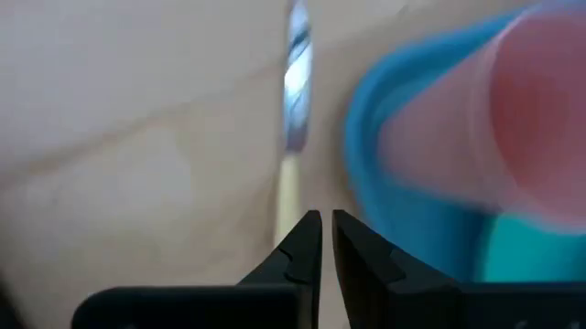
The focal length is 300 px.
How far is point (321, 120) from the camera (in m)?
0.213
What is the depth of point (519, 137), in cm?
14.7
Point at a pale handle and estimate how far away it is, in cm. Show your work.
Location: (288, 196)
Edge pixels: (276, 199), (299, 200)
Apparent size = √((299 - 276)² + (200 - 199)²) = 23 px
True size ≈ 1.6 cm
Distance = focal length · true size / apparent size = 300 · 1.6 / 23 = 20.9 cm
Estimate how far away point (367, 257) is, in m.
0.069
